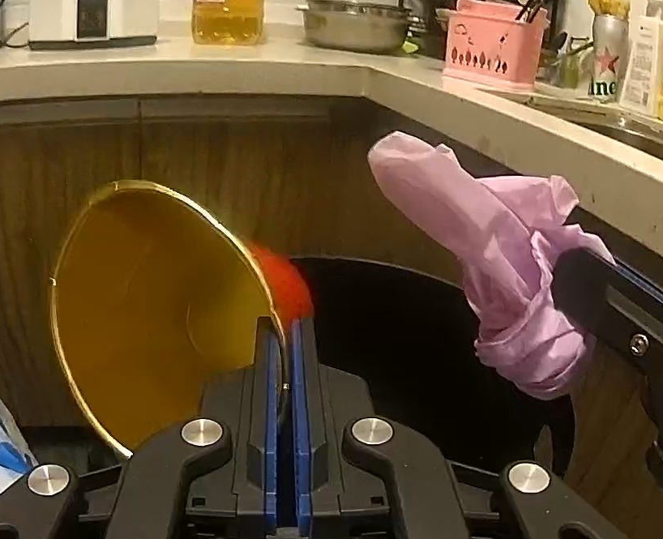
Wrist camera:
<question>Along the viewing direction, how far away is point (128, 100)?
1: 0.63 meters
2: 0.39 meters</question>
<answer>1</answer>
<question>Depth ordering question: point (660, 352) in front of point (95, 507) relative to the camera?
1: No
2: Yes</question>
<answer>1</answer>
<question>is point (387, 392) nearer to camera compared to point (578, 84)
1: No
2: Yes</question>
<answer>2</answer>
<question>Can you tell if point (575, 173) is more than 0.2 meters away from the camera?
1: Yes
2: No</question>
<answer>1</answer>
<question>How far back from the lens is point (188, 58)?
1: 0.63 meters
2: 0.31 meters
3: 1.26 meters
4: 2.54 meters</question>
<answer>1</answer>
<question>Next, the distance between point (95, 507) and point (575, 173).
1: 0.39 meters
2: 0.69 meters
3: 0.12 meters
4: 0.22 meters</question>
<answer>1</answer>
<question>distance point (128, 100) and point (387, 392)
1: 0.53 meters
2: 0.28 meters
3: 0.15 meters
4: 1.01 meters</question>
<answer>1</answer>
